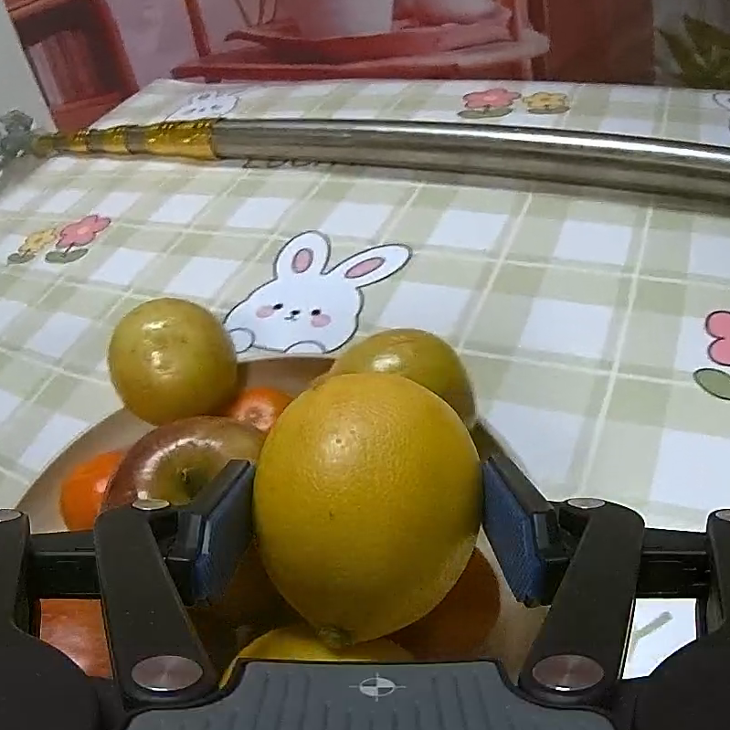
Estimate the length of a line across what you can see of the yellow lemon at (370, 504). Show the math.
Physical span ≈ 4.1 cm
Opposite edges: (255, 526), (481, 484)
Span in pixels = √((481 - 255)² + (526 - 484)²) = 230 px
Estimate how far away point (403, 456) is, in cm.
11.5
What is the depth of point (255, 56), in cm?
78.1
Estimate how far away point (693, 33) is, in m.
0.590
